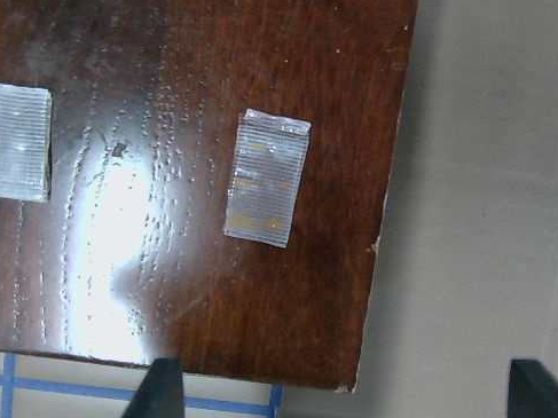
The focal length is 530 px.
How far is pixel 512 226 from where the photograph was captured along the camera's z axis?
46.8cm

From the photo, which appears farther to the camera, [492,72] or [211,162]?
[492,72]

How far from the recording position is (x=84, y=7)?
0.238 m

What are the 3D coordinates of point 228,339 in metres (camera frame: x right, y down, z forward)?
(-0.024, 0.063, 0.260)

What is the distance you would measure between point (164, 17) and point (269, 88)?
5.7 cm

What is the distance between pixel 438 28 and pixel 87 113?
12.54 inches

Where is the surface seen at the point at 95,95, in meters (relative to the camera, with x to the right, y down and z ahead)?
(-0.084, -0.052, 0.244)

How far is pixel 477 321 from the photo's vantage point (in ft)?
1.573

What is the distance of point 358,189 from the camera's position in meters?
0.249

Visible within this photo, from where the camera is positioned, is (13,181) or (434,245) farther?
(434,245)

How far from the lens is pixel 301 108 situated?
0.244 meters

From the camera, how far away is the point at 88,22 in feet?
0.784

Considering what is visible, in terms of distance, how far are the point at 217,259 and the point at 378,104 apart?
0.105 meters

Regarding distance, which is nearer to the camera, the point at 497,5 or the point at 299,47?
the point at 299,47

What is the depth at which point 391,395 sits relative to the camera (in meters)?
0.488

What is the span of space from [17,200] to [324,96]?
0.151 metres

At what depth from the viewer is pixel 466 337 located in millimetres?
481

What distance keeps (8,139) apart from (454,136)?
0.349m

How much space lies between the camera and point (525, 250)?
47.1cm

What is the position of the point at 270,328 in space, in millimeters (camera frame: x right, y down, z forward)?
(-4, 58, 259)

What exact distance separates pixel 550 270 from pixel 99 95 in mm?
416
